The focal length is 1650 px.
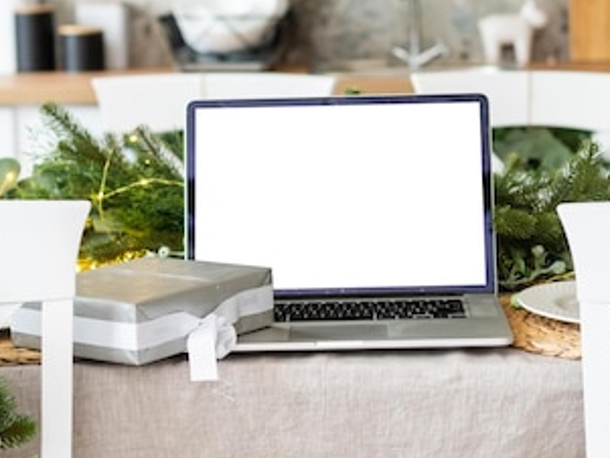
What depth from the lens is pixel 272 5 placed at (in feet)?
13.1

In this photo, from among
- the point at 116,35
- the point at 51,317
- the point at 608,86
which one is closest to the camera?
the point at 51,317

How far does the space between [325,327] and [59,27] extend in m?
2.58

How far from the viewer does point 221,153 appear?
1934mm

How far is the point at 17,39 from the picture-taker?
4011mm

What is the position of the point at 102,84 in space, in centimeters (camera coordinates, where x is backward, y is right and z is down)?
(-294, -36, -26)

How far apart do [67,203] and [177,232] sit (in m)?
0.60

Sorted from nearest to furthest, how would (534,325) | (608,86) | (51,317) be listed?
(51,317) → (534,325) → (608,86)

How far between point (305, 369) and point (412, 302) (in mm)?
280

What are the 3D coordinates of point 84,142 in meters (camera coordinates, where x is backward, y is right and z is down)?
(-2.06, -0.28, -0.11)

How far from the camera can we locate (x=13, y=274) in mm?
1475

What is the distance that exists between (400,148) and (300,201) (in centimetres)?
13

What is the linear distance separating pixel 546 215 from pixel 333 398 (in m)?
0.51

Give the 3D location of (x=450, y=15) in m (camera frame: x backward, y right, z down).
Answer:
(-4.12, 0.36, -0.53)

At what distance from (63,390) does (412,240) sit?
1.75 feet

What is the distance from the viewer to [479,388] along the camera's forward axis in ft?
5.24

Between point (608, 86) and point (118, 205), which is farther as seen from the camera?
point (608, 86)

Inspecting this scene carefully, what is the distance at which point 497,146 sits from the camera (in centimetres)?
295

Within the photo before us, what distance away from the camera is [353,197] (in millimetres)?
1911

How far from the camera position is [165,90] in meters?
2.96

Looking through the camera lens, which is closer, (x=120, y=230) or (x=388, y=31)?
(x=120, y=230)

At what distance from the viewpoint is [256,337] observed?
1.71m

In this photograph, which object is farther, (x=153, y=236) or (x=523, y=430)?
(x=153, y=236)
